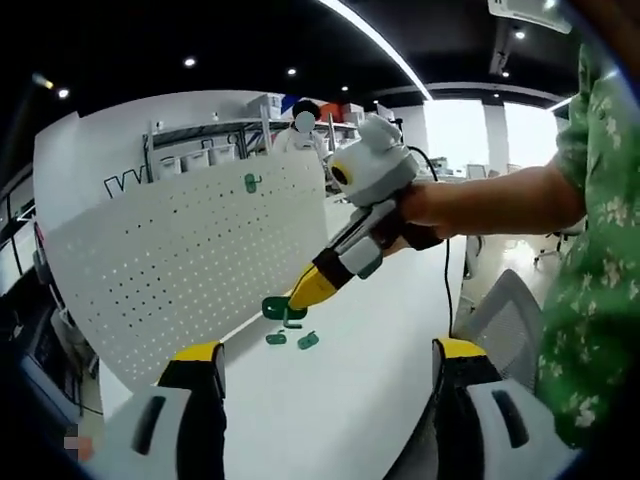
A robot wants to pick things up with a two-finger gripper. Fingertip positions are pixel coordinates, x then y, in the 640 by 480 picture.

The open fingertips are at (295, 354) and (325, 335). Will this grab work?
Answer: No

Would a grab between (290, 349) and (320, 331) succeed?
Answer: Yes

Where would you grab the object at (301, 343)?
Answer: [[293, 347], [320, 336]]

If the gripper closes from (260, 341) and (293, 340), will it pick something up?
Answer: Yes

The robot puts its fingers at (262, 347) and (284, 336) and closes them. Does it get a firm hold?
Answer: No

